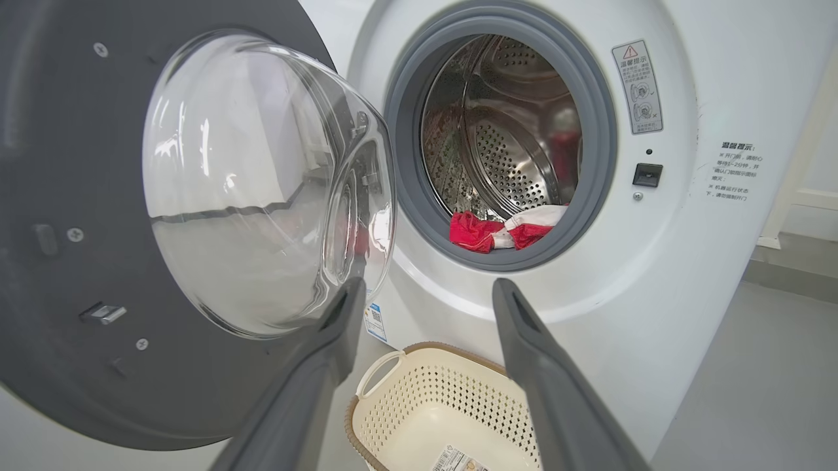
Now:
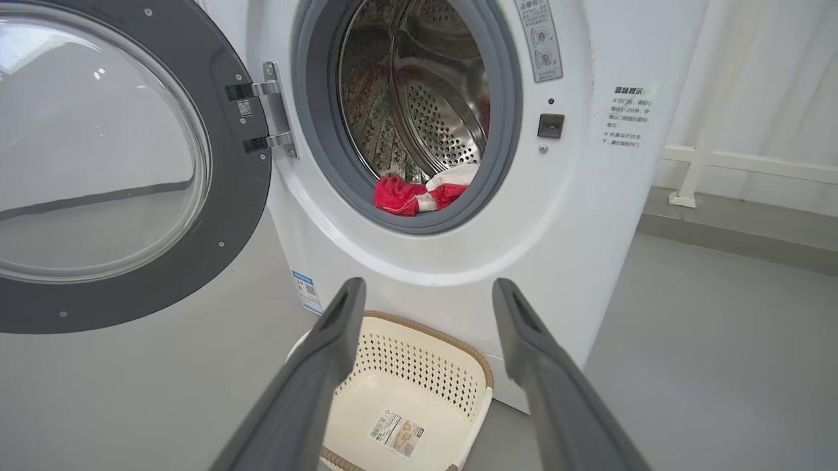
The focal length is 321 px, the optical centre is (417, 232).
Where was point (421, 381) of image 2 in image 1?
[485, 418]
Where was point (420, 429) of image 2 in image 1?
[484, 469]
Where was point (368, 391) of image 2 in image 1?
[430, 423]
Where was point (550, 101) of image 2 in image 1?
[648, 151]
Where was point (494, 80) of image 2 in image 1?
[589, 129]
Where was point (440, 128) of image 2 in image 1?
[507, 164]
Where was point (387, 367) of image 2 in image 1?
[450, 401]
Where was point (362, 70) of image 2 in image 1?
[439, 112]
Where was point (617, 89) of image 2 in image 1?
[724, 144]
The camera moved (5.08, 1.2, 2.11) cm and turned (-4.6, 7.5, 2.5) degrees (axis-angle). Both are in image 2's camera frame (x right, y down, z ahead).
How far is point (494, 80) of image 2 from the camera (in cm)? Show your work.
Match in image 1: (589, 129)
Lens distortion: small
With the camera's turn undone = (589, 129) rotated by (4.6, -7.5, -2.5) degrees = (537, 100)
Disparity in x = 537 − 494 = 43 px
Pixels from centre = 537 − 417 = 120 px
Depth = (focal length × move right − pixels from centre × move ahead) ÷ disparity = (321 × 5.08 − 120 × 2.11) ÷ 43 = (1630.68 − 253.2) ÷ 43 = 1377.48 ÷ 43 = 32.0 cm
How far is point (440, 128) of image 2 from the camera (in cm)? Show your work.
Match in image 1: (507, 164)
Lens distortion: small
With the camera's turn undone = (507, 164) rotated by (4.6, -7.5, -2.5) degrees = (461, 136)
Disparity in x = 461 − 440 = 21 px
Pixels from centre = 461 − 417 = 44 px
Depth = (focal length × move right − pixels from centre × move ahead) ÷ disparity = (321 × 5.08 − 44 × 2.11) ÷ 21 = (1630.68 − 92.84) ÷ 21 = 1537.84 ÷ 21 = 73.2 cm
